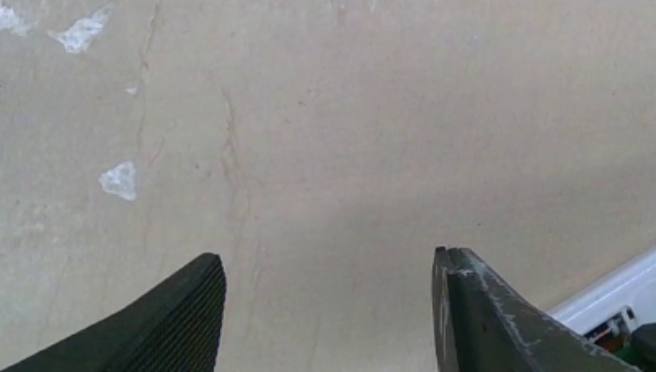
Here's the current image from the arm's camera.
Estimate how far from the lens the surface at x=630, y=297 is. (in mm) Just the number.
345

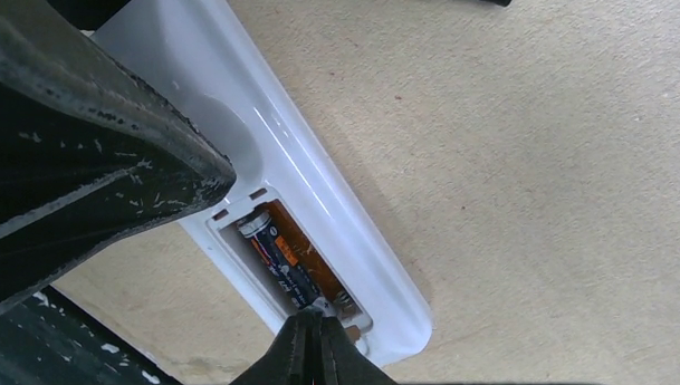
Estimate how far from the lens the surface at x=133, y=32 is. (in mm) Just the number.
118

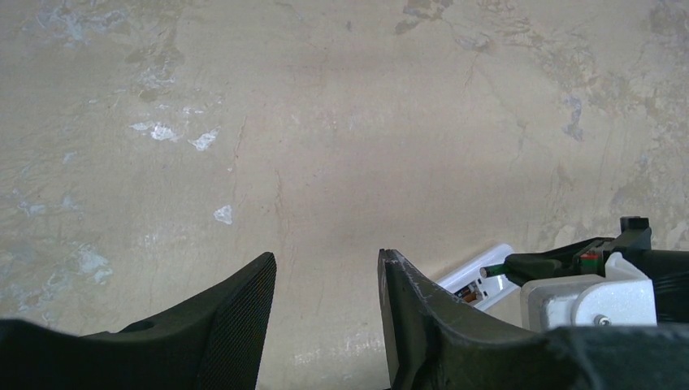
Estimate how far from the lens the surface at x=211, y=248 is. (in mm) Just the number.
308

